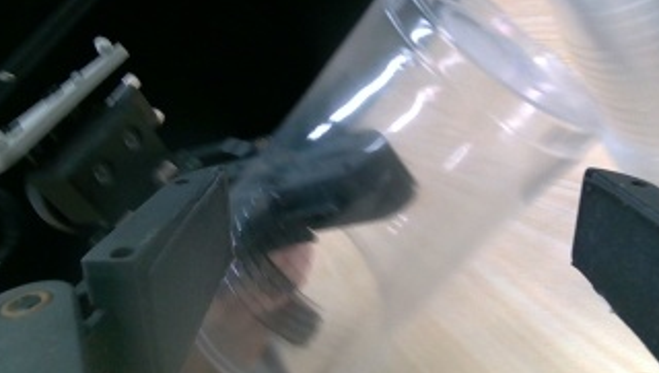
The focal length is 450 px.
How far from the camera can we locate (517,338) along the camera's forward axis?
23.1cm

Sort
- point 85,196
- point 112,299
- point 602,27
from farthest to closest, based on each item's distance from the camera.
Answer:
point 85,196 > point 602,27 > point 112,299

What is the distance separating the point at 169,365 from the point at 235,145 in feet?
0.42

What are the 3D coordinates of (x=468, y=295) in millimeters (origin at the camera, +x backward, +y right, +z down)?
(-272, 85, 67)

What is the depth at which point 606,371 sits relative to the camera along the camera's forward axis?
19.2 cm

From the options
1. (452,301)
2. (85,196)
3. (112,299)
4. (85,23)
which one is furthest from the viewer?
(85,23)

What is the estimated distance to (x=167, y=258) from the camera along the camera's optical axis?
0.07 meters

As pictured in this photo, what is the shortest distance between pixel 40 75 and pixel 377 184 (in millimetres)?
1115

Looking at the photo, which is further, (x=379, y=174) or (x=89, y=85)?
(x=89, y=85)

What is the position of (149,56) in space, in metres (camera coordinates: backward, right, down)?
(-0.972, -0.383, -0.279)

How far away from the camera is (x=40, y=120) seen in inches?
6.41

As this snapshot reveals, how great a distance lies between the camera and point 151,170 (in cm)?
19.4

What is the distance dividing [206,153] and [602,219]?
0.16 metres

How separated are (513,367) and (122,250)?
21.5 centimetres

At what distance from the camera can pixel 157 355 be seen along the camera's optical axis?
71 mm

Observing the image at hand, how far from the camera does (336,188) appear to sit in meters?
0.14

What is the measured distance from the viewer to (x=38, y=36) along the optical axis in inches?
39.26

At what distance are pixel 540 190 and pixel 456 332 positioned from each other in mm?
99

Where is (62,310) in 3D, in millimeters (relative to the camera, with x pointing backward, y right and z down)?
(-64, -36, 17)

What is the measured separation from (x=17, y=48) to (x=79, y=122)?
1.06 meters

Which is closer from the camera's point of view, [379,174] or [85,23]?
[379,174]

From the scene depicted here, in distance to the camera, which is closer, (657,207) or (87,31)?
(657,207)

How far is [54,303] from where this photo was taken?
2.59 inches
